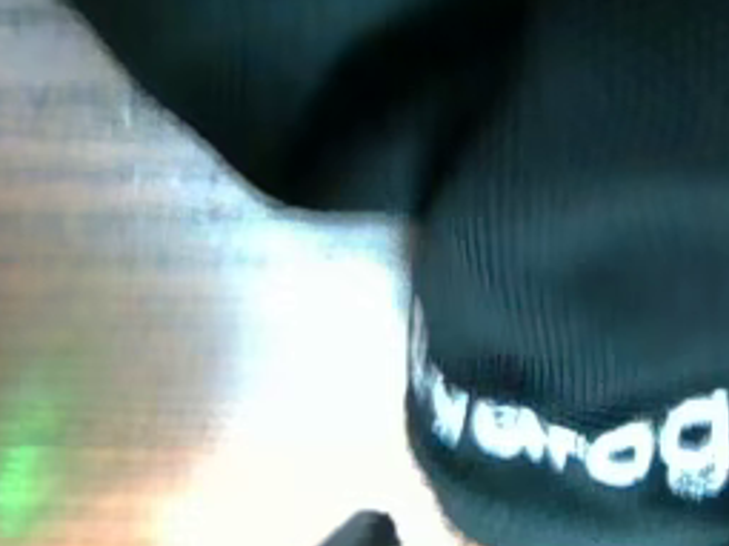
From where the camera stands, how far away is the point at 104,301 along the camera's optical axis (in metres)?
0.111

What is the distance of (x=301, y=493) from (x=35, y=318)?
51 millimetres

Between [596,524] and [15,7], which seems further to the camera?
[596,524]

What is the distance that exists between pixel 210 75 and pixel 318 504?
0.086 m

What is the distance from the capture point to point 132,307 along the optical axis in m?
0.112

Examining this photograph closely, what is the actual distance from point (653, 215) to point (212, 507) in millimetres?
94

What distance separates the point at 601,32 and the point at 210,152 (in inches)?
1.63

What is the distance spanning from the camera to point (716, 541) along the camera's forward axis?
10.3 centimetres

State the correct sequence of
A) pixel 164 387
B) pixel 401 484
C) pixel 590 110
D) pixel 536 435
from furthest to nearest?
1. pixel 401 484
2. pixel 164 387
3. pixel 536 435
4. pixel 590 110

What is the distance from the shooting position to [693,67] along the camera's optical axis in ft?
0.228

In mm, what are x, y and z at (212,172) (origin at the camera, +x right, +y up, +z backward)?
(-14, 10, -96)

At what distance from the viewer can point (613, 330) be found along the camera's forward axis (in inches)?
3.32

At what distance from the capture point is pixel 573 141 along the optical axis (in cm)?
7.3

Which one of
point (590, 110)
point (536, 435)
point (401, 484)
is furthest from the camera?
point (401, 484)

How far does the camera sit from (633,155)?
2.85 inches

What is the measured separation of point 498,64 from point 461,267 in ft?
0.061

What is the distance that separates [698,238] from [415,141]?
2.6 cm

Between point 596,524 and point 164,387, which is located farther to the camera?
point 164,387

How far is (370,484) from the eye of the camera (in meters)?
0.144

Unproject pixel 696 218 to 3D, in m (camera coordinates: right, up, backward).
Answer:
(0.029, 0.005, -0.077)

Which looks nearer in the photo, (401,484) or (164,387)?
(164,387)

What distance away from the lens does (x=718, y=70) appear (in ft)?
0.228

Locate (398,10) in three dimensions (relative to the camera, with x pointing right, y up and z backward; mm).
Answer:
(3, 21, -74)
